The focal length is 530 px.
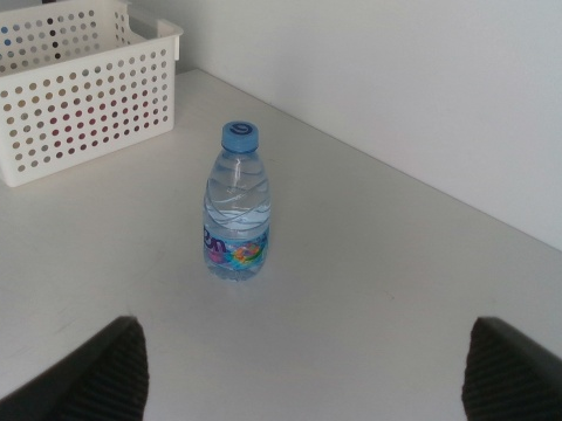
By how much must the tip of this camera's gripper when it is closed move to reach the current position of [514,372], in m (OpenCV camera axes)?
(0.036, -0.003, -0.022)

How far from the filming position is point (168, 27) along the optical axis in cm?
67.7

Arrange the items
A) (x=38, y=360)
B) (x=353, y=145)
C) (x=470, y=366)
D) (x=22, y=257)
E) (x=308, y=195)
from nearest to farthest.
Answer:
(x=470, y=366), (x=38, y=360), (x=22, y=257), (x=308, y=195), (x=353, y=145)

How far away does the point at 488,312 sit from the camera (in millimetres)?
520

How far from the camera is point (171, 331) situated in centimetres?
46.9

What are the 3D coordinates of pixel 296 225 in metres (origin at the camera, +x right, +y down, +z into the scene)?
(0.018, 0.017, 0.607)

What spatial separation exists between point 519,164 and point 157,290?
418mm

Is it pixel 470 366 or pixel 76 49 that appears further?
pixel 76 49

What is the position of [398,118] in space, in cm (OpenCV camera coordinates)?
(15.1, -11.8, 68.1)

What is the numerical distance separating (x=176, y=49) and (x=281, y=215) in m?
0.26

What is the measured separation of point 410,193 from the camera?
0.67 m

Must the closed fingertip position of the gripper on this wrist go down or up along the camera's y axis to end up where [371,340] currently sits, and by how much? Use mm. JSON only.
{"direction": "down", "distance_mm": 86}

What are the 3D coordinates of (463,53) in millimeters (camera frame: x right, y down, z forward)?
(199, -173, 586)

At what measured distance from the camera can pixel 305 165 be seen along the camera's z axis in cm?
70.8

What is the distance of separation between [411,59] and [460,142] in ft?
0.38

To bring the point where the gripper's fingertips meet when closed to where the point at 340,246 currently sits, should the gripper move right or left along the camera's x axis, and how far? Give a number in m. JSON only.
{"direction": "right", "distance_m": 0.059}

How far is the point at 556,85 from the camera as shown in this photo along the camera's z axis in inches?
21.08

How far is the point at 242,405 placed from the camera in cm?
41.9

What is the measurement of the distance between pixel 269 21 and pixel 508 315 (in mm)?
499

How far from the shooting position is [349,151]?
74.8cm

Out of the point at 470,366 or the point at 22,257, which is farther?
the point at 22,257

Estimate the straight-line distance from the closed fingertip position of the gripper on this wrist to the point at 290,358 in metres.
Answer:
0.35

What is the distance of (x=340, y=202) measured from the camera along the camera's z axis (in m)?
0.65

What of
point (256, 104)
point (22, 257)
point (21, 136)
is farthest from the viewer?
point (256, 104)

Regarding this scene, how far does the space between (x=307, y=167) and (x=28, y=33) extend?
0.41 m

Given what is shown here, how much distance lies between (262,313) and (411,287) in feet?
0.52

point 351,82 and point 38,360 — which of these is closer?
point 38,360
